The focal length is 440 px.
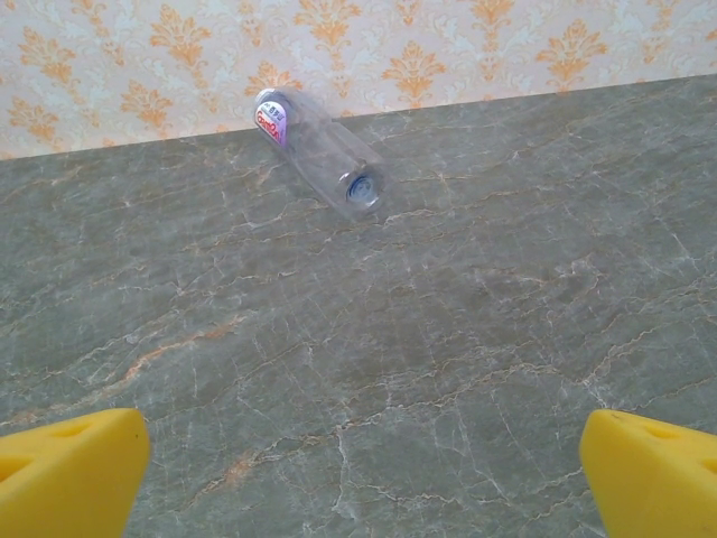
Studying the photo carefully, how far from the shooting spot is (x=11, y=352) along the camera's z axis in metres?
0.333

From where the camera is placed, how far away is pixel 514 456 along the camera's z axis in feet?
0.762

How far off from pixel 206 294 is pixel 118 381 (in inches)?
3.32

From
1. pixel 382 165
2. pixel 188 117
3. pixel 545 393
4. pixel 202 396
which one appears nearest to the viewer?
pixel 545 393

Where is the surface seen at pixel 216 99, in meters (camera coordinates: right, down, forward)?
(-0.153, -0.174, 0.455)

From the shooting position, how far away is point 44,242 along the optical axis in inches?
16.09

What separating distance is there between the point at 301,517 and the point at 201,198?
291 millimetres

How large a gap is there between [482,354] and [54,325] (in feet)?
1.069

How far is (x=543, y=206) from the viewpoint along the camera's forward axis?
0.336 meters

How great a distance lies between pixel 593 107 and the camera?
15.80 inches

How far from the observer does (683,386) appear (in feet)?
0.787

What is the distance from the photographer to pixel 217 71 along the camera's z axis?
1.416 feet

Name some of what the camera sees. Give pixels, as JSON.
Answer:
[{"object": "clear bottle", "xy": [319, 151]}]

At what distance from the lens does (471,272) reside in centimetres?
31.0

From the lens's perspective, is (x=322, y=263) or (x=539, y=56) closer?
(x=322, y=263)

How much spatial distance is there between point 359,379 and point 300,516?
0.267 feet

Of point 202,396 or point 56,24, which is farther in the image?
point 56,24

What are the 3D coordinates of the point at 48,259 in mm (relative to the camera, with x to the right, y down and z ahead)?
(-284, -5, 393)
